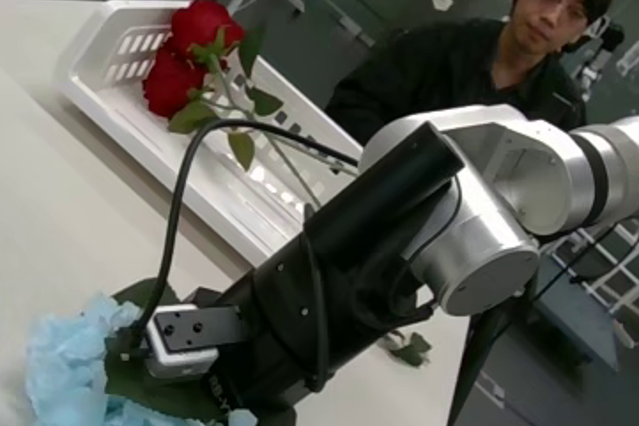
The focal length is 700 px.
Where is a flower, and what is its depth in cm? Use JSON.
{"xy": [170, 80], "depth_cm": 82.8}
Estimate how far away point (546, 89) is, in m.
1.347
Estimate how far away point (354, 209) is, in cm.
39.4
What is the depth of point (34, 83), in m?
0.747
